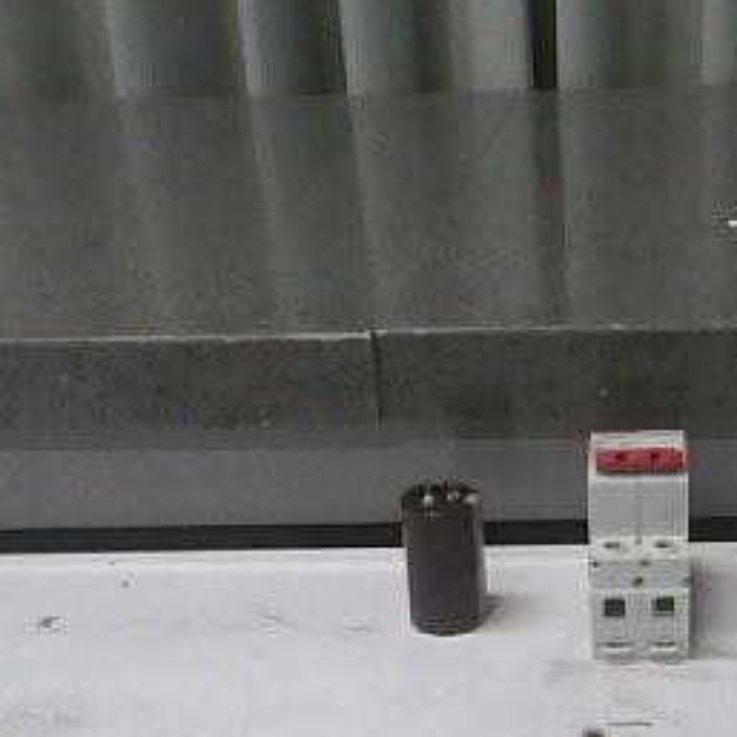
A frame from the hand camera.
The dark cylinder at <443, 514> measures 28 millimeters across.
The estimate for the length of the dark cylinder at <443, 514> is 57 millimeters.
